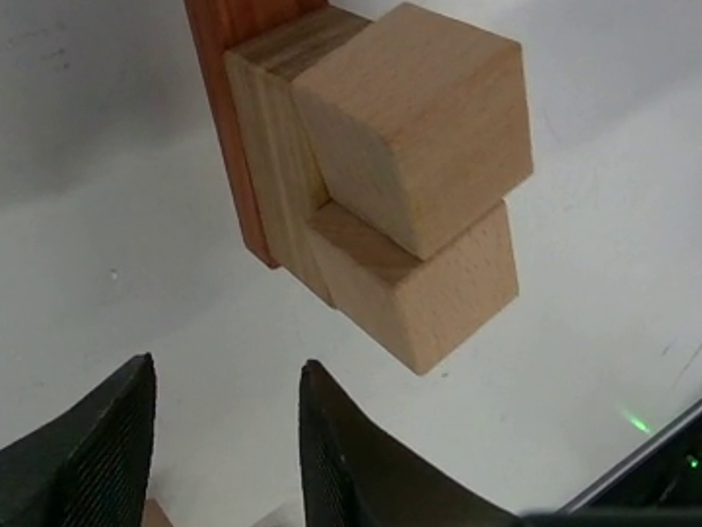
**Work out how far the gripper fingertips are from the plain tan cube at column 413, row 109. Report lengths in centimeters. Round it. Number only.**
6

